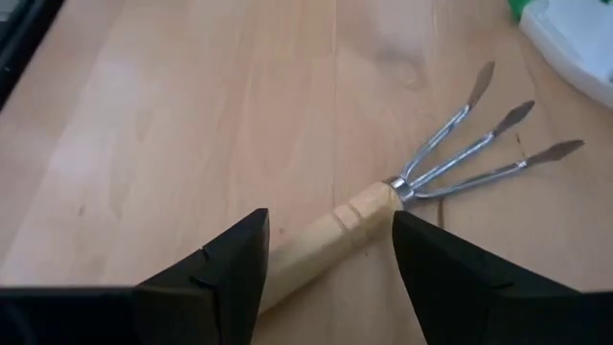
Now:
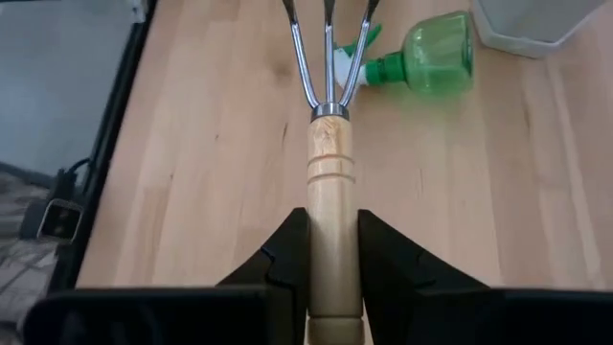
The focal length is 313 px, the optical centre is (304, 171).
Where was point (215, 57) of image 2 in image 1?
[217, 31]
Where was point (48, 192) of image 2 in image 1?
out of view
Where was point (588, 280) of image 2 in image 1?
out of view
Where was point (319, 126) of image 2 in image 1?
moved
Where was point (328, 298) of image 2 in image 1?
moved
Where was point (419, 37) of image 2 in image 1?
out of view
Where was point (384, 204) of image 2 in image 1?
out of view
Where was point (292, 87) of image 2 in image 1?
[432, 94]
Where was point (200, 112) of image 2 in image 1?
[173, 165]
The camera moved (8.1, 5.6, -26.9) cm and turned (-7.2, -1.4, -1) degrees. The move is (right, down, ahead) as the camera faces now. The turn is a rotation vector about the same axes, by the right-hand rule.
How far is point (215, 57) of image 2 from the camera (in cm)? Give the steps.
In image 1: (217, 31)
Lens distortion: small
Corrected for the turn = (217, 31) rotated by (7.2, 1.4, 1) degrees = (223, -20)
Parallax in y = -20 - 57 = -77 px
Pixels from centre = -20 - 171 = -191 px
Depth = (focal length * move down - pixels from centre * move ahead) / parallax = (313 * 5.6 - (-191) * (-26.9)) / (-77) = (1752.8 - 5137.9) / (-77) = -3385.1 / (-77) = 44.0 cm
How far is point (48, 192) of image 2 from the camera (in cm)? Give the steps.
In image 1: out of view, so can't triangulate
Estimated depth ≈ 34.8 cm
